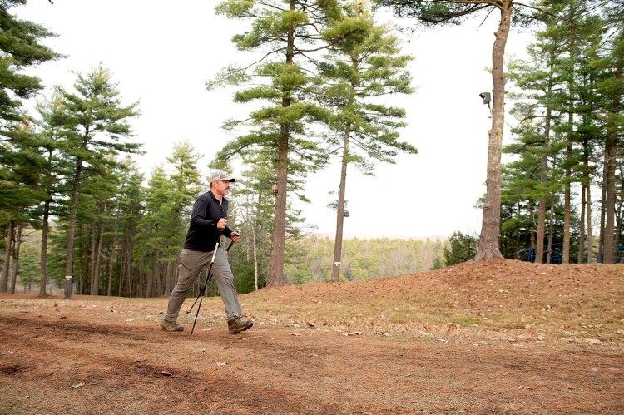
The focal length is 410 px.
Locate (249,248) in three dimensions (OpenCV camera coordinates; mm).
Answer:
(-5932, 3850, 38500)

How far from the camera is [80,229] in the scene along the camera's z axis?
139ft

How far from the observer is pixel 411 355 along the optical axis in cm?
452

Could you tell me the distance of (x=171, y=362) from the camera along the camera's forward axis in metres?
3.97

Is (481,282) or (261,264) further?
(261,264)

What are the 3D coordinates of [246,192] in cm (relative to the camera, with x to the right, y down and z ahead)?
(-520, -119, 3247)

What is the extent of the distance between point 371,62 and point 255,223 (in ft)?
66.0

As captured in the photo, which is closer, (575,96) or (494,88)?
(494,88)

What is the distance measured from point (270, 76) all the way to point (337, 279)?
1064 cm

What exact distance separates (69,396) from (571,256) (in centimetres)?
3662

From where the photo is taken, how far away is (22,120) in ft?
69.5

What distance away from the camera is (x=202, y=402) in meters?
2.96

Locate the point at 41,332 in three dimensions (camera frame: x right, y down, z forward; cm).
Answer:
(-350, 161, 527)

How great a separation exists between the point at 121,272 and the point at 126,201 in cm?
1128

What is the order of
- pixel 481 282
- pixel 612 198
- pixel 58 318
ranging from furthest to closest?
pixel 612 198 → pixel 481 282 → pixel 58 318

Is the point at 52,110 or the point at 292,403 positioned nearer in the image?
the point at 292,403

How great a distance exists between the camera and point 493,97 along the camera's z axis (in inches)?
476

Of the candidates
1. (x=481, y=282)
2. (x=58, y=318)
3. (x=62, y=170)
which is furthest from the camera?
(x=62, y=170)

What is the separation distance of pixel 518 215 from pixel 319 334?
92.1 feet

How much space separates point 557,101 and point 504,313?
1732cm

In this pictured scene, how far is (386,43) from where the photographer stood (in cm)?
2172

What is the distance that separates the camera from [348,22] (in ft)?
50.0

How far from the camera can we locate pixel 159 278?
155 feet
